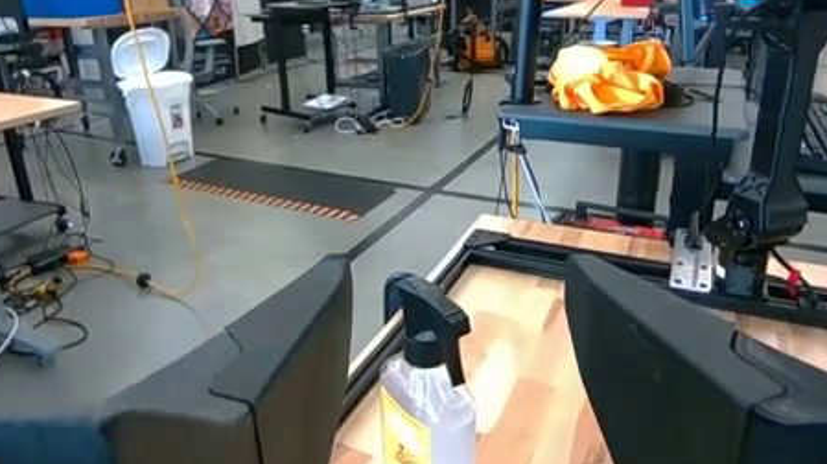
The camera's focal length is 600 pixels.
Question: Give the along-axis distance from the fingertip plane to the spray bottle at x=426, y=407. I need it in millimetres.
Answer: approximately 247 mm

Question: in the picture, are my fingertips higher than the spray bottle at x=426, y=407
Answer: yes

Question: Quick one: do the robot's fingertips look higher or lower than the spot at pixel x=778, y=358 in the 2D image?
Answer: higher

